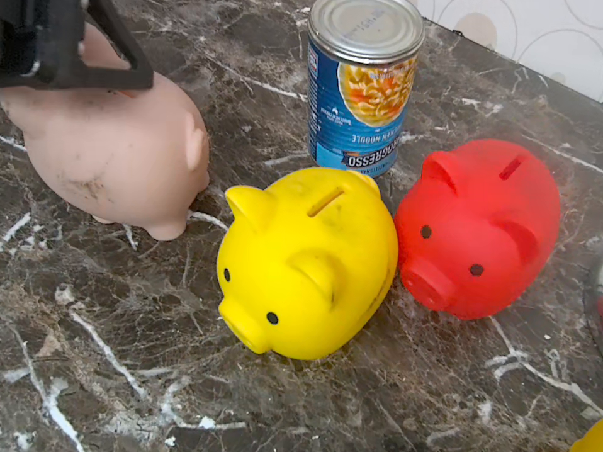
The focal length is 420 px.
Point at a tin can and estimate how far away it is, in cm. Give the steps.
Position in the image: (366, 26)
Opposite edges: (309, 69), (411, 89)
Span in the image = √((411 - 309)² + (89 - 69)²) = 104 px
Physical span ≈ 7.6 cm
Depth = focal length · physical span / span in the image = 420 · 7.6 / 104 = 30.7 cm
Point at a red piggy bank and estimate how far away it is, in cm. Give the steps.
Position in the image: (479, 212)
Opposite edges: (411, 190), (542, 266)
Span in the image = √((542 - 411)² + (266 - 190)²) = 151 px
Physical span ≈ 8.9 cm
Depth = focal length · physical span / span in the image = 420 · 8.9 / 151 = 24.8 cm
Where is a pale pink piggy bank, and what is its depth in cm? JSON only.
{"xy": [118, 146], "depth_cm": 26.5}
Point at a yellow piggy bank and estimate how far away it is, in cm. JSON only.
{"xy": [307, 257], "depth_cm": 21.8}
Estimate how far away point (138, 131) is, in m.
0.270
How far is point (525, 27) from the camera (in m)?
0.496
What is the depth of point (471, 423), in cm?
28.3
